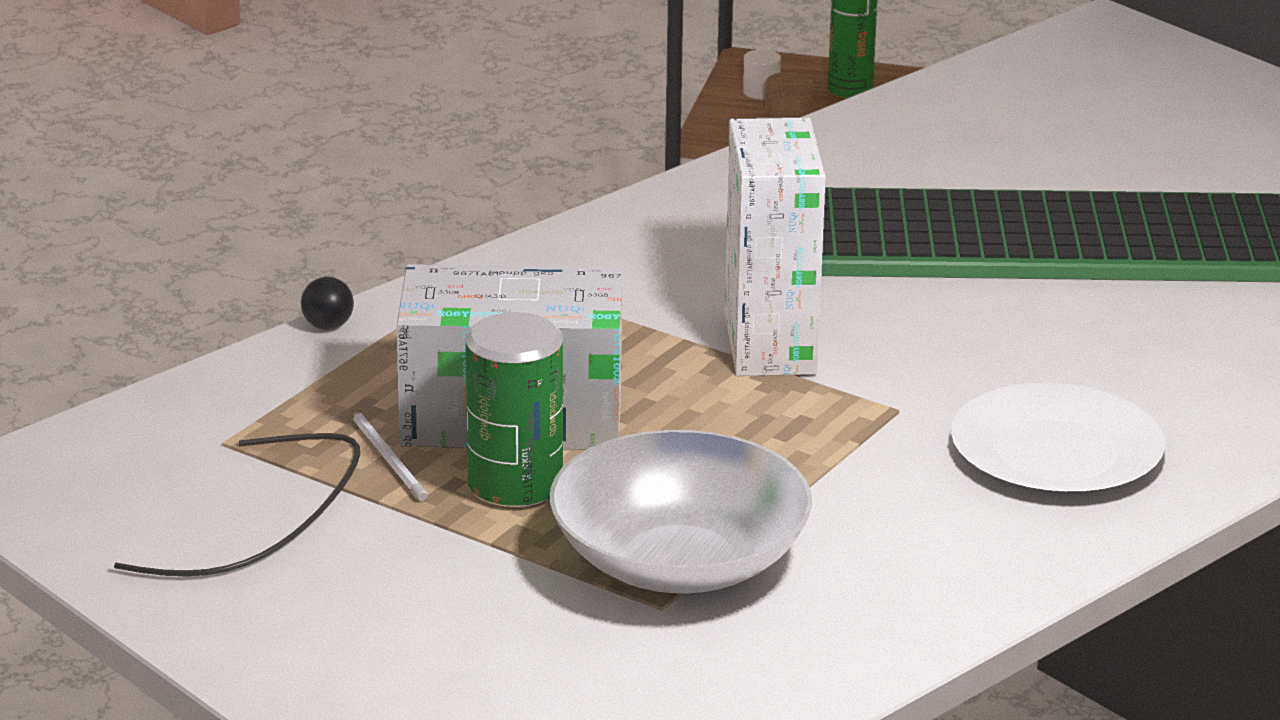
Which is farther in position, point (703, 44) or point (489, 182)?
point (703, 44)

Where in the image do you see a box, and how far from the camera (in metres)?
[774,246], 2.491 metres

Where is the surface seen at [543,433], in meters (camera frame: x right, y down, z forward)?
(-0.065, 0.050, 2.352)

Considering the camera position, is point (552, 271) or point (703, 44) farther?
point (703, 44)

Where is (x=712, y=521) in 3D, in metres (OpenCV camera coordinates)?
(0.049, 0.110, 2.358)

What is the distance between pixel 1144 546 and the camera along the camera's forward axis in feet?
7.71

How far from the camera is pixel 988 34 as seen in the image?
4.92 metres

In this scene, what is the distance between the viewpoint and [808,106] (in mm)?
3983

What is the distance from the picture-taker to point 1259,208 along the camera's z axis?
2.76 meters

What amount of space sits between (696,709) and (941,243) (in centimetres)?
63.9

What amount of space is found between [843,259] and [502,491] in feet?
1.42

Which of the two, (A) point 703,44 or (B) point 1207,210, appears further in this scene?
(A) point 703,44

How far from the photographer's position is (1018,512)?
2.39 metres

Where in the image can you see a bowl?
[680, 508]

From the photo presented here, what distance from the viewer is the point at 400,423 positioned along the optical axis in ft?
8.00

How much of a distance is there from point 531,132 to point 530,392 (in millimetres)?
2315

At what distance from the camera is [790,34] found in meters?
4.91

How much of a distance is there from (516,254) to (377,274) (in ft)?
5.16

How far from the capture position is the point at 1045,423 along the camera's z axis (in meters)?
2.48
